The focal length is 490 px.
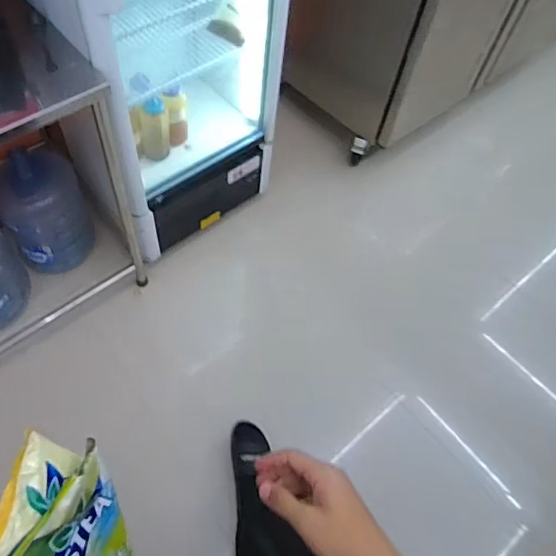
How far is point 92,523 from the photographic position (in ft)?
1.662

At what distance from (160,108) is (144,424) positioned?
1.009m

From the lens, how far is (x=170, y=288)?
5.478 feet

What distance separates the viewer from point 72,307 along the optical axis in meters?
1.488

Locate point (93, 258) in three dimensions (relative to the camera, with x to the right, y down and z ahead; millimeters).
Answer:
(-614, -69, 1570)

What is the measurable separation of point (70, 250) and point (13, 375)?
0.421 m

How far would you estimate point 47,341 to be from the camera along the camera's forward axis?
151.1 centimetres

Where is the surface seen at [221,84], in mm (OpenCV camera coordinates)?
(-171, -575, 1374)

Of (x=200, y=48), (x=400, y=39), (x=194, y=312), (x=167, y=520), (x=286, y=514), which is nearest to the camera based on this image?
(x=286, y=514)

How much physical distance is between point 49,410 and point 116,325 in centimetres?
32.0

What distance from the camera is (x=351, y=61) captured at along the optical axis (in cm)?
164.9

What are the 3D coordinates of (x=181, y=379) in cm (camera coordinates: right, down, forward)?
(-34.0, 33.2, 172.5)

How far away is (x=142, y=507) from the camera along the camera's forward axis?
5.290 ft

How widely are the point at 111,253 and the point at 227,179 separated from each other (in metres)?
0.450

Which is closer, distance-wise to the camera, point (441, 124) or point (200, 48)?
point (200, 48)

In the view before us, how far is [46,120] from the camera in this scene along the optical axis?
36.16 inches

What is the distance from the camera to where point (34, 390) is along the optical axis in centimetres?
152.0

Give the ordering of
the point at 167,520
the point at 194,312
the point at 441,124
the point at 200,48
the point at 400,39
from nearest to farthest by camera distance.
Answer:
the point at 200,48
the point at 400,39
the point at 167,520
the point at 194,312
the point at 441,124

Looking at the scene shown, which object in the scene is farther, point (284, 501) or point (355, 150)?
point (355, 150)

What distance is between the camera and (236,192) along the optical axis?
1.643 metres

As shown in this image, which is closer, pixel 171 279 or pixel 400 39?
pixel 400 39

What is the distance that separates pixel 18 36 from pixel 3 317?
839 millimetres

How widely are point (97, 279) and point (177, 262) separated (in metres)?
0.270
